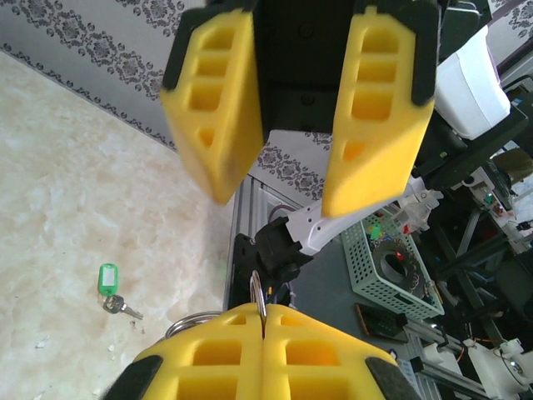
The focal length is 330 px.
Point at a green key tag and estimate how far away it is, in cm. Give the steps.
Location: (108, 278)
Opposite edges: (108, 263), (108, 295)
Size in pixels = 295 - 263 = 32 px
True size ≈ 4.4 cm
Depth = focal length × true size / size in pixels = 330 × 4.4 / 32 = 45.4 cm
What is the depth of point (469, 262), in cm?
324.6
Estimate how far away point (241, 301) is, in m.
0.544
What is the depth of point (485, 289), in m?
3.182
